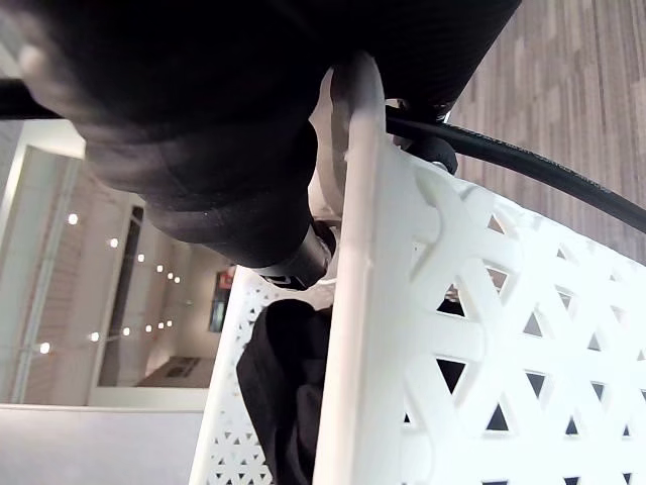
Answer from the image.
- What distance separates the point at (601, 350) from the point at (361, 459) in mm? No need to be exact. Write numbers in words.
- ninety-one millimetres
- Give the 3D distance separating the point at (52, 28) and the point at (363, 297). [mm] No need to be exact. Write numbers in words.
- sixty-two millimetres
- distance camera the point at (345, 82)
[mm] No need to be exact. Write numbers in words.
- sixty-nine millimetres
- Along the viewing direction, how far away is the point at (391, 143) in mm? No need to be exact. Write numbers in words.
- seventy-one millimetres
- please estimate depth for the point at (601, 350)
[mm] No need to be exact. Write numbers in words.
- ninety-six millimetres
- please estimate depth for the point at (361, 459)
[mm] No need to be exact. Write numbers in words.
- fifty-eight millimetres
